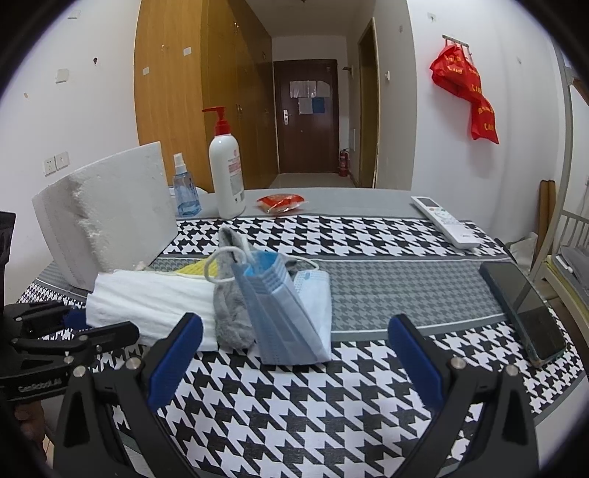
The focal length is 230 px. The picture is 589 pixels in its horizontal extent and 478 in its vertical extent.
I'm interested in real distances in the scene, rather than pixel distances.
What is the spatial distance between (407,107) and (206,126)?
1.261 metres

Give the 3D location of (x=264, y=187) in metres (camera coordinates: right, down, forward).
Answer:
(-0.394, -0.813, 2.817)

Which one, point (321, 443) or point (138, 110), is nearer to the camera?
point (321, 443)

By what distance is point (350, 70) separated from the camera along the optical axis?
2.487 m

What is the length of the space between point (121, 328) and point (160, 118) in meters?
1.613

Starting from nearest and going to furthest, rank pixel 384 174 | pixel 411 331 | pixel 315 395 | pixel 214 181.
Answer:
pixel 411 331 < pixel 315 395 < pixel 214 181 < pixel 384 174

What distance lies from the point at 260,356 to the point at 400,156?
152.4 centimetres

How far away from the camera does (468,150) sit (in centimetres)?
97.0

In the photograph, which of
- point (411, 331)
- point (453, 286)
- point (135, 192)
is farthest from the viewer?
point (135, 192)

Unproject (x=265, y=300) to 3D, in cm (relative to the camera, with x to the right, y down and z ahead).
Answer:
(-1.5, 2.7, 11.8)

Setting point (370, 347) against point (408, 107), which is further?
point (408, 107)

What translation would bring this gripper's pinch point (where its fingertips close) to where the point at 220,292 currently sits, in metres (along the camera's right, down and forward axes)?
(-0.056, -0.005, 0.031)

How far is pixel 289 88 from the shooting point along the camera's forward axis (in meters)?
2.955

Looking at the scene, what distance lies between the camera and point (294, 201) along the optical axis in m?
0.380

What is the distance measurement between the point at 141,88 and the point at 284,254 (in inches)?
68.39

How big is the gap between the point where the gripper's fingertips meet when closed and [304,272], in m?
0.086

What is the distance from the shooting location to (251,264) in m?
0.123

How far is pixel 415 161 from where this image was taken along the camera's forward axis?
3.546ft

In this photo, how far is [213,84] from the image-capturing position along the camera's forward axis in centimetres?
116.9

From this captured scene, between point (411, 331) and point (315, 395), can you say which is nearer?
point (411, 331)

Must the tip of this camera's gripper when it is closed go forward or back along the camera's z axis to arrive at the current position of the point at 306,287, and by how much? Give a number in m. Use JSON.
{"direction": "forward", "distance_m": 0.064}

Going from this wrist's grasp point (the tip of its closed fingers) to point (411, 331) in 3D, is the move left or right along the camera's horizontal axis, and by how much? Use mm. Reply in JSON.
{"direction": "right", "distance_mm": 50}

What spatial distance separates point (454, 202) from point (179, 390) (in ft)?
5.153

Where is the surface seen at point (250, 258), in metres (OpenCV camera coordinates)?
(-0.025, 0.004, 0.127)

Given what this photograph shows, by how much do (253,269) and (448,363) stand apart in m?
0.102

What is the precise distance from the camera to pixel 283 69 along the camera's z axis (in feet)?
9.118

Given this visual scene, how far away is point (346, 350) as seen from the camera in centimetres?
16.0
